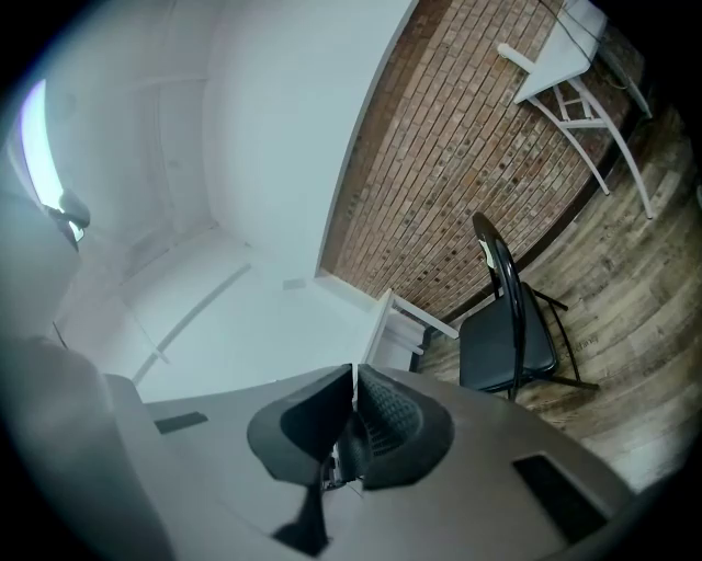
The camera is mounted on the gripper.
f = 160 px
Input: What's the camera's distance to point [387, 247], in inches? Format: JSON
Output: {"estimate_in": 49.3}
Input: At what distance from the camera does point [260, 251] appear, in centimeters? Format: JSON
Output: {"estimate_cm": 169.1}
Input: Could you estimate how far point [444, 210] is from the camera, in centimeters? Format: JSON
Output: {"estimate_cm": 91.4}
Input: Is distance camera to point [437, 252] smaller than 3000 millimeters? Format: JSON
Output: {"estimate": true}
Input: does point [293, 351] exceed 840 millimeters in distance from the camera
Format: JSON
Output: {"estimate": true}
